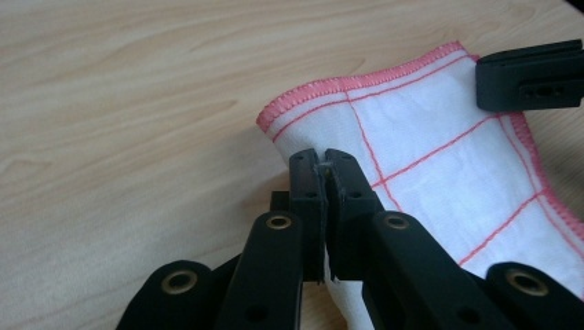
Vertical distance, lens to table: 13.1 cm
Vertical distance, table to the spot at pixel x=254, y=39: 0.0 cm
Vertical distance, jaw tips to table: 3.4 cm
